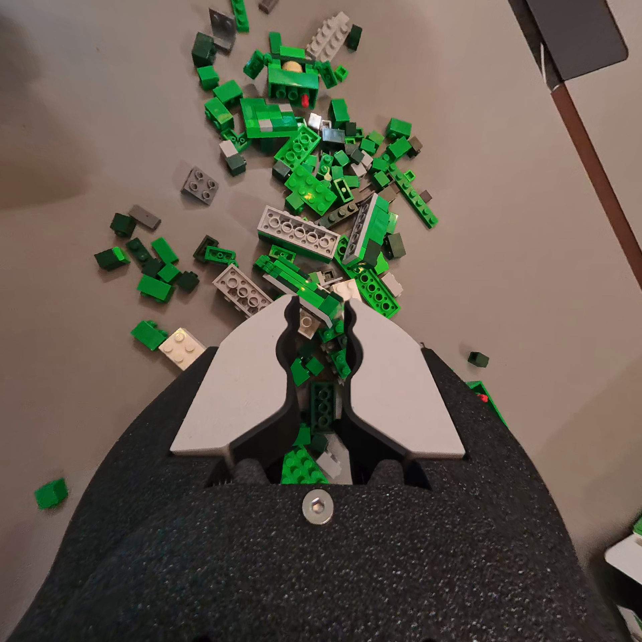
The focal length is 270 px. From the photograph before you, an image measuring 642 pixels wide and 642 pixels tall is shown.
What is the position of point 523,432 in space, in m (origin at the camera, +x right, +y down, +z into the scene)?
(0.154, 0.085, 0.204)

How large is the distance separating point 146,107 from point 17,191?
88 mm

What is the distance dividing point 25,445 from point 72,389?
3.5 cm

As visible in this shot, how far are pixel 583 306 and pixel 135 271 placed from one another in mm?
337

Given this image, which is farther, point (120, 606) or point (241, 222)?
point (241, 222)

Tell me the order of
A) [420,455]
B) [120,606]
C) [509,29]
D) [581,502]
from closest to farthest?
[120,606]
[420,455]
[581,502]
[509,29]

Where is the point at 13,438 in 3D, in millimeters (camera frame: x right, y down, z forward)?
(-162, 62, 142)

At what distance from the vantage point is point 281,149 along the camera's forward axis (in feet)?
0.59

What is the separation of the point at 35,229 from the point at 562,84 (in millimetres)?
421

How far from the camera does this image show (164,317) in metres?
0.16

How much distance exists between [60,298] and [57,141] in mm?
93

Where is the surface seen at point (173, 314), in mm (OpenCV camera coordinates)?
(-89, -4, 163)

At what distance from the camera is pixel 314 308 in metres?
0.15

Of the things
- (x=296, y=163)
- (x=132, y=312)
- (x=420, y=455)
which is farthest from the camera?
(x=296, y=163)

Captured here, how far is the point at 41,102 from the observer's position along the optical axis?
0.515 feet

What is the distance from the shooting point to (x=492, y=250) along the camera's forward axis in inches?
8.35

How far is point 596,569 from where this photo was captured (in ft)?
0.68

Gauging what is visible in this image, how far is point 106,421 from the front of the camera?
15.1 centimetres

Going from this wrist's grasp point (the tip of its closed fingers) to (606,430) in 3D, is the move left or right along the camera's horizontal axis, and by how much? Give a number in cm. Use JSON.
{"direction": "right", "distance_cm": 23.2}

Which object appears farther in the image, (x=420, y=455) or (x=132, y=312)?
(x=132, y=312)

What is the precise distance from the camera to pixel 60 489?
141mm

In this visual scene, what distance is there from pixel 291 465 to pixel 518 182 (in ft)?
0.91

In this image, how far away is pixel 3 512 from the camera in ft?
0.46

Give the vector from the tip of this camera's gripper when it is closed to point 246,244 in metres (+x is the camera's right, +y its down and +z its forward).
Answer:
(-0.049, -0.040, 0.031)

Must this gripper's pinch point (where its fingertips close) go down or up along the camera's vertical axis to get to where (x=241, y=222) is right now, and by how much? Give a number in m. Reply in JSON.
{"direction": "up", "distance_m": 0.054}

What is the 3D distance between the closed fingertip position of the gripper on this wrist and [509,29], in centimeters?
30.4

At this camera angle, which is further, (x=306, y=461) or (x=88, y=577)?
(x=306, y=461)
